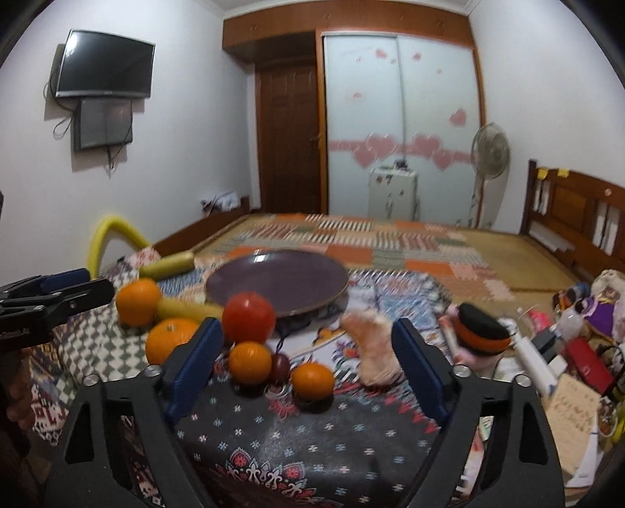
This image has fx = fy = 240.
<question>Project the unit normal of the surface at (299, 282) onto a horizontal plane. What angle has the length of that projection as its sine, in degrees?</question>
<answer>5 deg</answer>
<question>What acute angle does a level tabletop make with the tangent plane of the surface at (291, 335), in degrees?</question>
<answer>0 deg</answer>
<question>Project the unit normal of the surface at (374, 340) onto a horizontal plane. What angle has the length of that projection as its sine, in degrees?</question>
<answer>33 deg</answer>
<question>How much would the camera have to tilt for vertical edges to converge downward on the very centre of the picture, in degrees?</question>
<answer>68 deg</answer>
